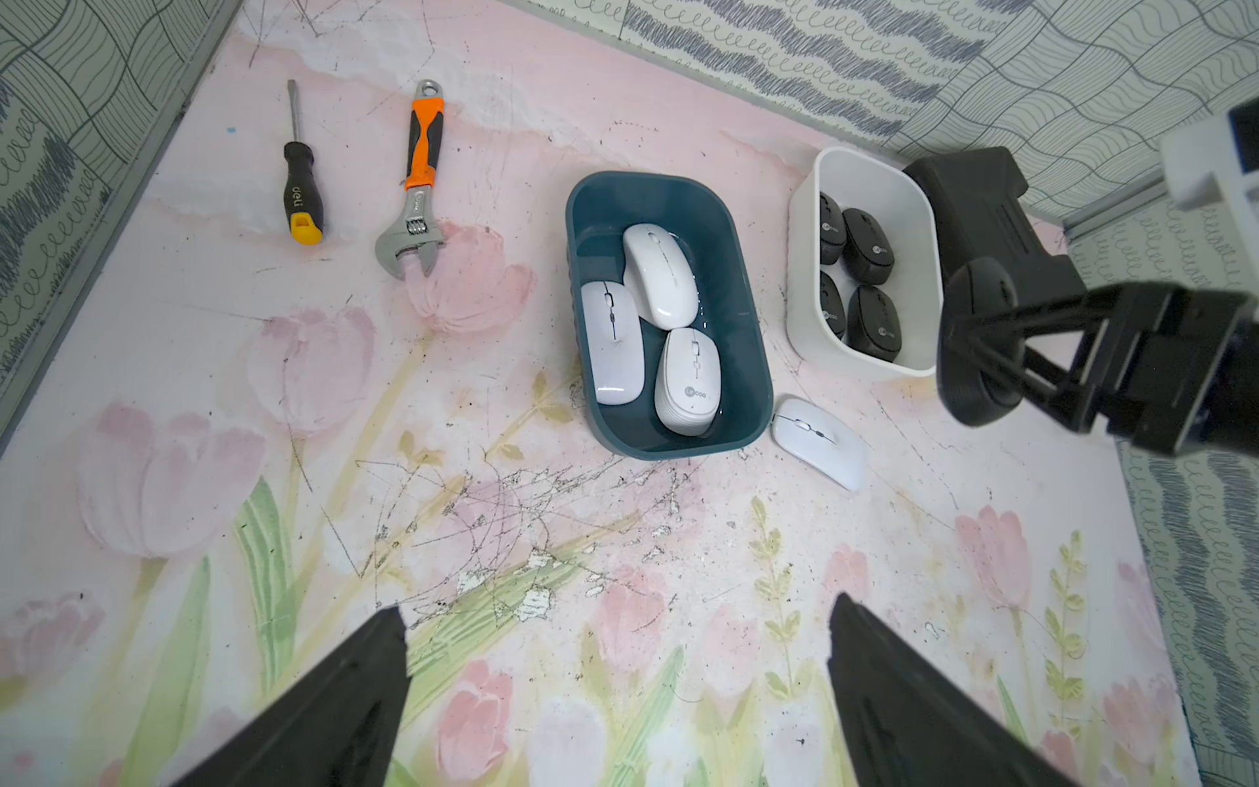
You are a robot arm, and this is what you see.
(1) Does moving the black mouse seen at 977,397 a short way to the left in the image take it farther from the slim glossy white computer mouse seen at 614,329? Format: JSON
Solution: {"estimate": "no"}
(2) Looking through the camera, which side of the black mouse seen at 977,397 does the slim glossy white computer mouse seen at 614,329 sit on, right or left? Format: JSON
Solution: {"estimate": "left"}
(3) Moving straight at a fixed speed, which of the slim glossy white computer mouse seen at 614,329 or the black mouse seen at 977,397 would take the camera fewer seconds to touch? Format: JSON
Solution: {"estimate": "the black mouse"}
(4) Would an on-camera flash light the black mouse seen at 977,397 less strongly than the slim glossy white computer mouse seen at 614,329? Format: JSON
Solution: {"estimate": "no"}
